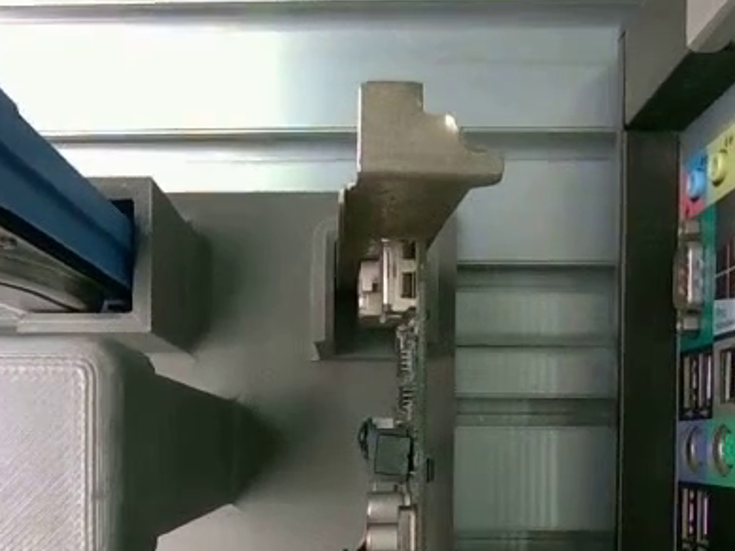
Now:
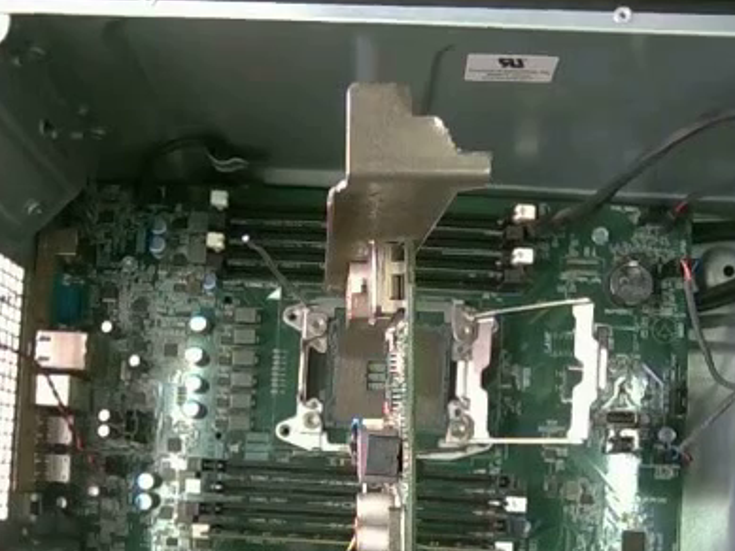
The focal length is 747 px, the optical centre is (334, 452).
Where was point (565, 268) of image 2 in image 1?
out of view
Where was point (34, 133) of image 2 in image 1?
out of view
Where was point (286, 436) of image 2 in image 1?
out of view
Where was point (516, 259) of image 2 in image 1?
out of view
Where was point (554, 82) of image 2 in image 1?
out of view
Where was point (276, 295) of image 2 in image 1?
out of view
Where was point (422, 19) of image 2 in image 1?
out of view
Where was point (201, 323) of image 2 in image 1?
out of view
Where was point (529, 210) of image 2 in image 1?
out of view
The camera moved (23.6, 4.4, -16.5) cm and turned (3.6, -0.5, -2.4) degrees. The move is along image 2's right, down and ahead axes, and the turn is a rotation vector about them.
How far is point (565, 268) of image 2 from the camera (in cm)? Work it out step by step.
In image 1: out of view, so can't triangulate
Estimated depth: about 35.6 cm
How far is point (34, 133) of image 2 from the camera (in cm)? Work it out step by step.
In image 1: out of view, so can't triangulate
Estimated depth: about 27.4 cm
